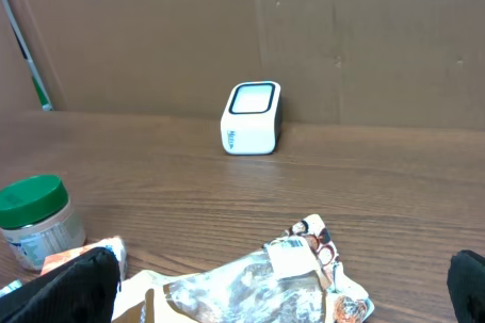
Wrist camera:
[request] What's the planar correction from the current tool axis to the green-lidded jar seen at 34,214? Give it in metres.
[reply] Left: 0.253 m; down: 0.140 m.
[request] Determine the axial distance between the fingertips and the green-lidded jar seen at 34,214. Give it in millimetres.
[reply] 207 mm.
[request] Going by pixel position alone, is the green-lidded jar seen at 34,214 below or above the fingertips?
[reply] Above.
